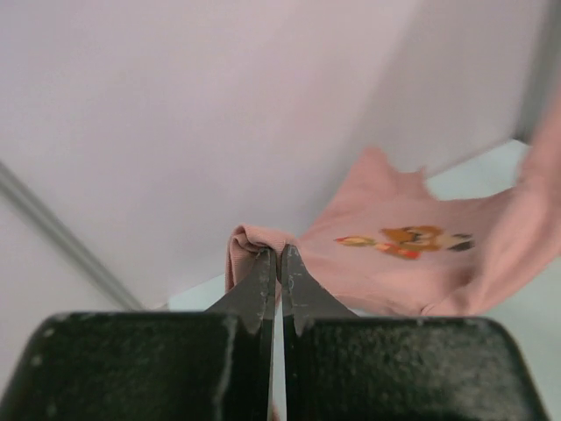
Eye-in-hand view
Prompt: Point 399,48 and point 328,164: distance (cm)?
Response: 28.3cm.

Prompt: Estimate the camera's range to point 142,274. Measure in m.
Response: 0.813m.

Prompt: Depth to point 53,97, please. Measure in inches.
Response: 20.5in.

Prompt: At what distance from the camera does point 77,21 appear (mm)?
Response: 478mm.

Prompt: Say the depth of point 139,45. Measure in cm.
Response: 52.3cm.

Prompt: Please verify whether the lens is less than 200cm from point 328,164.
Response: Yep.

